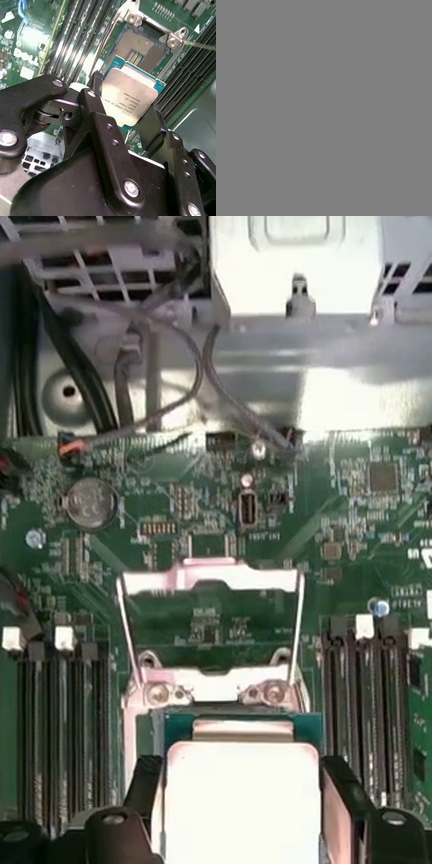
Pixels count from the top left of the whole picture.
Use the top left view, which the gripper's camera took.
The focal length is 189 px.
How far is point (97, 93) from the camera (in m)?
0.115
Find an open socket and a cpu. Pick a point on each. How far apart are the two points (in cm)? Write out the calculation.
Open socket: pixel (139, 47), depth ≈ 18.6 cm
Cpu: pixel (130, 97), depth ≈ 14.5 cm
Gap across the image ≈ 5.5 cm
Depth gap = 18.6 - 14.5 = 4.1 cm
Total distance = √(gap across the image² + depth gap²) = √(5.5² + 4.1²) = 6.9 cm
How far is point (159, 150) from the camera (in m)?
0.117
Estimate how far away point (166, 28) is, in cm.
17.7
